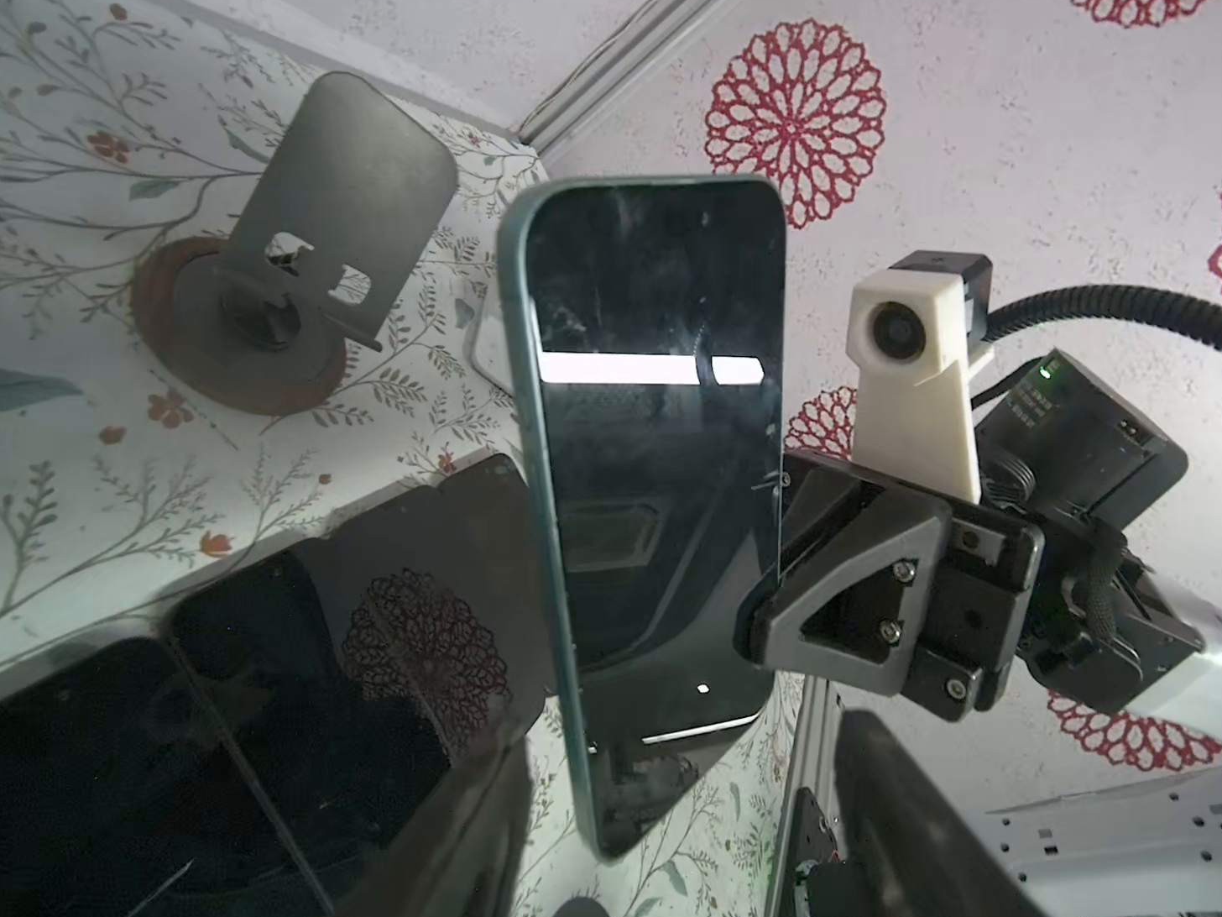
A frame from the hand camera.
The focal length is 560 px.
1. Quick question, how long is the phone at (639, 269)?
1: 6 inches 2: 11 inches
1
